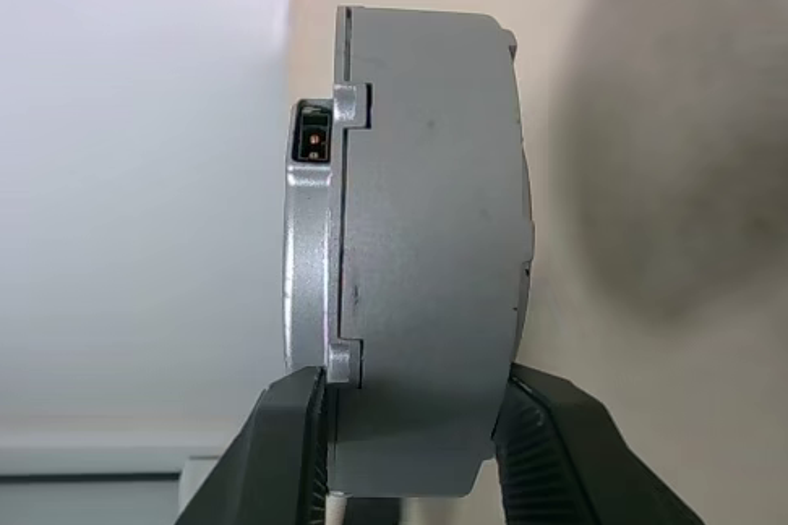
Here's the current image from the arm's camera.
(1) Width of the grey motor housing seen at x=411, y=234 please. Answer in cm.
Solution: 3.7
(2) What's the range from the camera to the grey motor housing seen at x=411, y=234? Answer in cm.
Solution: 8.6
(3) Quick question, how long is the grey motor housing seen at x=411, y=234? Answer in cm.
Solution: 7.8
